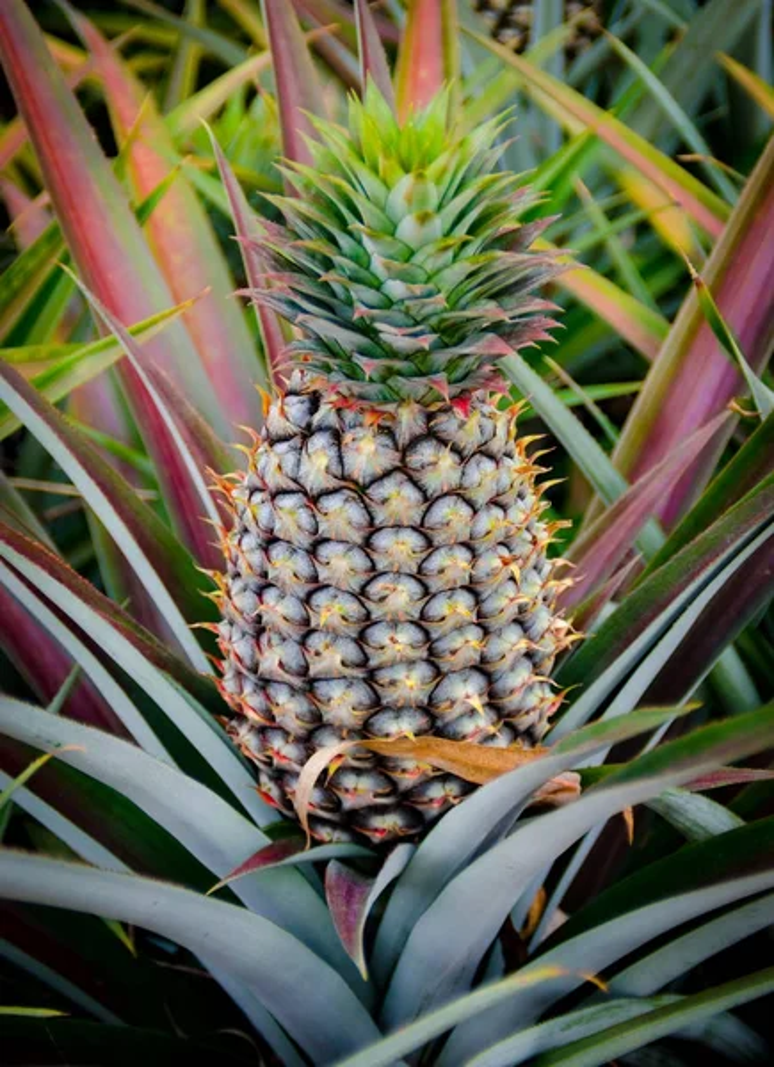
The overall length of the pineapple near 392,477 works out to 29.6 cm.
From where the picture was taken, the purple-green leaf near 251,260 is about 71.4 cm away.
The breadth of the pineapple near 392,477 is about 12.2 cm.
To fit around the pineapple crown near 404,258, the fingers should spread 12.9 cm.
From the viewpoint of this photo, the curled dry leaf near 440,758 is 48.7 cm away.
